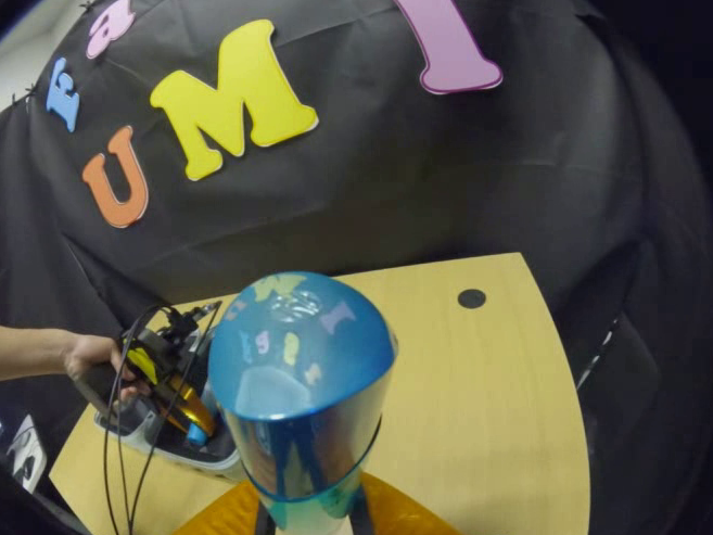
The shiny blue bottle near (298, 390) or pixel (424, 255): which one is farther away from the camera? That would be pixel (424, 255).
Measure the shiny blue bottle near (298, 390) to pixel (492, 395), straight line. Just about 47.2 centimetres.
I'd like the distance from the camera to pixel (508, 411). Its depth is about 41.1 centimetres.
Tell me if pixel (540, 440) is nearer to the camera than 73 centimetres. yes
